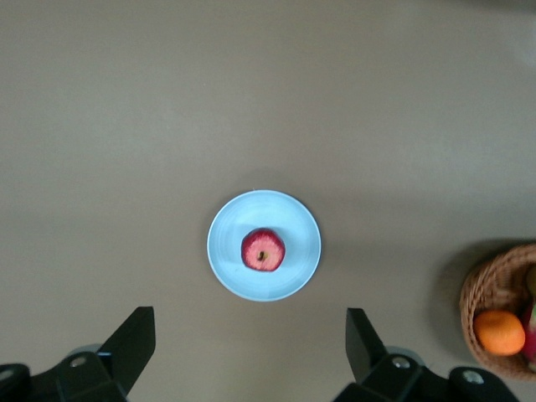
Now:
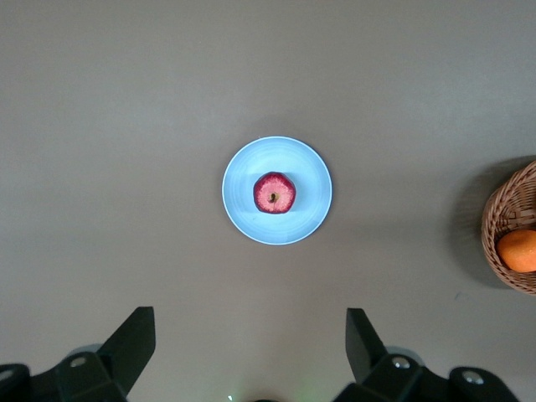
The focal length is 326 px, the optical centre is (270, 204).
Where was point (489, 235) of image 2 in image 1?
[469, 314]
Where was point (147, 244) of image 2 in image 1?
[117, 284]
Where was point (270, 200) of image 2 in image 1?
[259, 258]
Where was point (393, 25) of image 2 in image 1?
[396, 99]
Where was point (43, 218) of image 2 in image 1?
[1, 242]
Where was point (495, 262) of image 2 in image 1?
[472, 341]
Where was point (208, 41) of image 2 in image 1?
[214, 85]
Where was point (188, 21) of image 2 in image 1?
[196, 62]
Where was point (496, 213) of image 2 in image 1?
[477, 293]
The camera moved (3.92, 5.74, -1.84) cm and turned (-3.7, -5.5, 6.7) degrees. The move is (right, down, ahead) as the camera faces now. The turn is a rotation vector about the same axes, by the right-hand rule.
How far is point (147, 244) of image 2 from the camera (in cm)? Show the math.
In image 1: (117, 284)
Lens distortion: small
Corrected for the turn = (117, 284) rotated by (3.7, 5.5, -6.7) degrees = (164, 274)
Parallax in y = 274 - 244 = 30 px
Pixels from centre = 274 - 204 = 70 px
Depth = (focal length * move down - pixels from centre * move ahead) / parallax = (326 * 5.74 - 70 * (-1.84)) / 30 = (1871.24 - (-128.8)) / 30 = 2000.04 / 30 = 66.7 cm
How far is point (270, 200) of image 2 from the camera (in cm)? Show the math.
In image 1: (259, 258)
Lens distortion: small
Corrected for the turn = (259, 258) rotated by (3.7, 5.5, -6.7) degrees = (295, 236)
Parallax in y = 236 - 200 = 36 px
Pixels from centre = 236 - 204 = 32 px
Depth = (focal length * move down - pixels from centre * move ahead) / parallax = (326 * 5.74 - 32 * (-1.84)) / 36 = (1871.24 - (-58.88)) / 36 = 1930.12 / 36 = 53.6 cm
